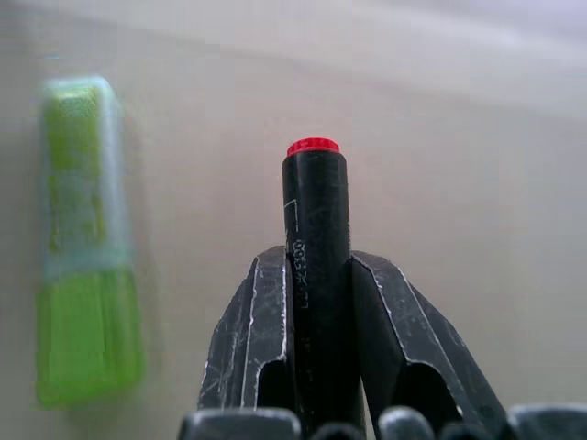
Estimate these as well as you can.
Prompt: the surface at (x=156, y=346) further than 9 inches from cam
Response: No.

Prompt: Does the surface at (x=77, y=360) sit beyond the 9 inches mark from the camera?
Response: No.

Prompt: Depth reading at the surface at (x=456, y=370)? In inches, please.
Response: 2.3 inches.

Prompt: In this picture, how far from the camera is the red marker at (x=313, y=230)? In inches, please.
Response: 3.5 inches.

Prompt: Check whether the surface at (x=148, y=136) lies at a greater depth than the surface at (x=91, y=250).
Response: Yes.

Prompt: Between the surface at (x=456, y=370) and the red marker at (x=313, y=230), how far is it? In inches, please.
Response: 1.7 inches.

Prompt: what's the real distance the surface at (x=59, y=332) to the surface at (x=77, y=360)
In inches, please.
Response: 0.4 inches.

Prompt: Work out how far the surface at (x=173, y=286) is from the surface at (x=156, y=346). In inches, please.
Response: 0.8 inches.

